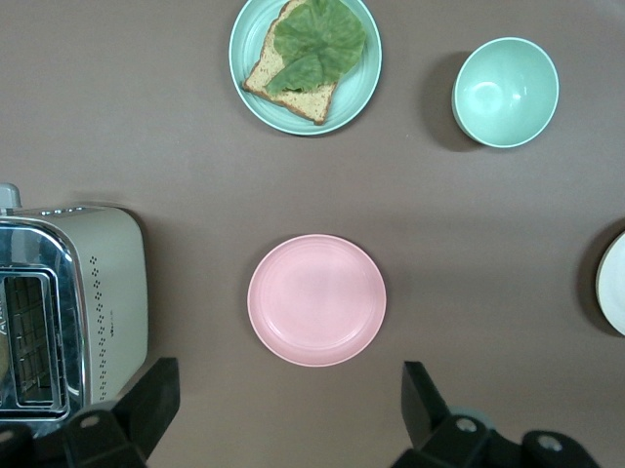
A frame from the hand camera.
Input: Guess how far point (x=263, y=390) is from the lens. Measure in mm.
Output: about 588 millimeters
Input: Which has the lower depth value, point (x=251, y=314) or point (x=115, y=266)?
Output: point (x=115, y=266)
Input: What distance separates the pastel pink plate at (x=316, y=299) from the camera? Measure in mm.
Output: about 562 millimeters
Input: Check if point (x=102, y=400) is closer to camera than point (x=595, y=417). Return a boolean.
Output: true
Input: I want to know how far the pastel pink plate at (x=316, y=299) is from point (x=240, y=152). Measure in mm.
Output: about 239 millimeters
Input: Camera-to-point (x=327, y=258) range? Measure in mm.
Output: about 553 millimeters
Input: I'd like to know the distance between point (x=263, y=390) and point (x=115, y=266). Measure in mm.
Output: about 292 millimeters
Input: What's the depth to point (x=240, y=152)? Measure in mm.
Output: about 531 millimeters
